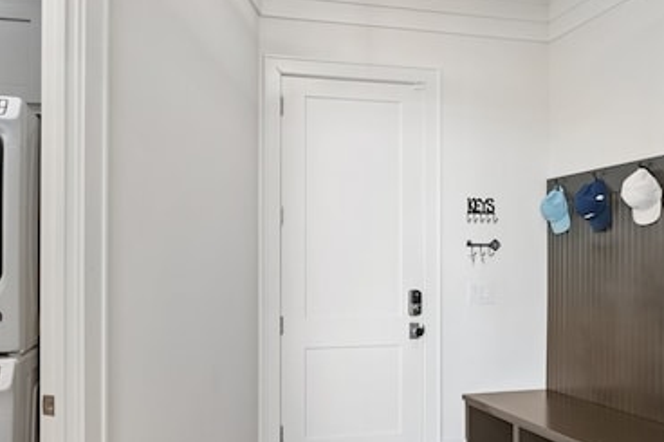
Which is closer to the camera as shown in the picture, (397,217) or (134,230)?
(134,230)

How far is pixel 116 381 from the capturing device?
1533mm

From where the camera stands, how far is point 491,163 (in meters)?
3.53

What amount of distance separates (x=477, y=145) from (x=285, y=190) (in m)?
1.20

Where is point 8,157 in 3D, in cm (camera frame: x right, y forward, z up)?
(-110, 176, 22)

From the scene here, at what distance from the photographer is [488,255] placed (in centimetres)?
349

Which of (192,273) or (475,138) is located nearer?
(192,273)

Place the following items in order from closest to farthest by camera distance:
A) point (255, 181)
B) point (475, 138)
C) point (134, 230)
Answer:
point (134, 230)
point (255, 181)
point (475, 138)

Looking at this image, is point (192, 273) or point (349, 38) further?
point (349, 38)

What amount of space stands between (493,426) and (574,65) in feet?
7.01

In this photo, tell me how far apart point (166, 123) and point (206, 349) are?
3.03 ft

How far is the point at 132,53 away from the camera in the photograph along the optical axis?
1.70m

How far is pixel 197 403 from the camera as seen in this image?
211 cm

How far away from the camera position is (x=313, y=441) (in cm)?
306

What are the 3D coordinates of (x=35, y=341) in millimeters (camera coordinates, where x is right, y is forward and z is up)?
(-1116, 1922, -453)

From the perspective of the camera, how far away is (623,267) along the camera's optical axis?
10.1ft

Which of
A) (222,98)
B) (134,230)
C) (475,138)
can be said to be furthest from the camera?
(475,138)

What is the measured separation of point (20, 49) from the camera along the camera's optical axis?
2.28m

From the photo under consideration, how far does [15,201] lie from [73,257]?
573mm

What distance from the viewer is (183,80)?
6.86 feet

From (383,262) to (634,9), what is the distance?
1.79m

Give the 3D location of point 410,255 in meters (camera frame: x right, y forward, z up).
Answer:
(0.44, 3.34, -0.21)

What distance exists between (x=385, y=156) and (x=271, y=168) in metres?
0.70
